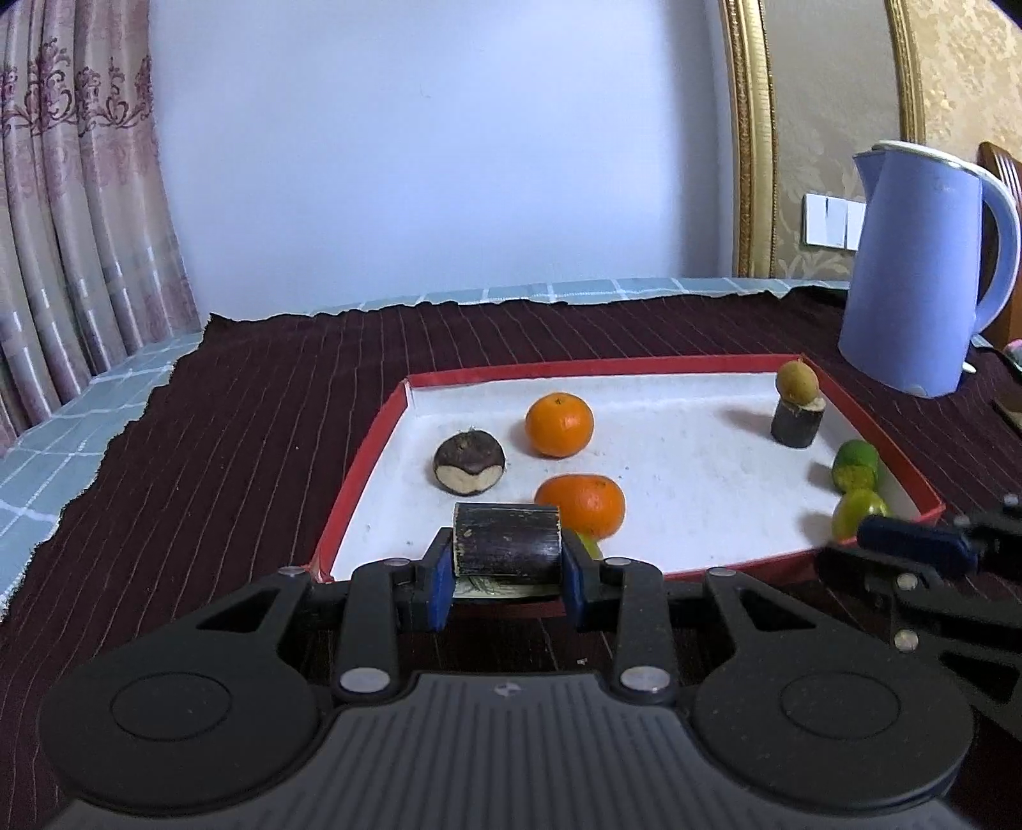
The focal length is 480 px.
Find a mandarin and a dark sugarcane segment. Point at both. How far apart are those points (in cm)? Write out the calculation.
Mandarin: pixel (582, 511), depth ≈ 21.1 cm
Dark sugarcane segment: pixel (508, 540), depth ≈ 13.1 cm
Gap in the image plane ≈ 3.4 cm
Depth gap = 21.1 - 13.1 = 8.0 cm
Distance = √(gap in the image plane² + depth gap²) = √(3.4² + 8.0²) = 8.7 cm
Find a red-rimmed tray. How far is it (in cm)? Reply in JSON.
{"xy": [358, 473], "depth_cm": 25.7}
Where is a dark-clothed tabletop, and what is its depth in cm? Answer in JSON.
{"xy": [256, 396], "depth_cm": 42.2}
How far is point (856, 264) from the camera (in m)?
0.359
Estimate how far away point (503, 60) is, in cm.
66.6
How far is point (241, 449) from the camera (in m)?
0.344
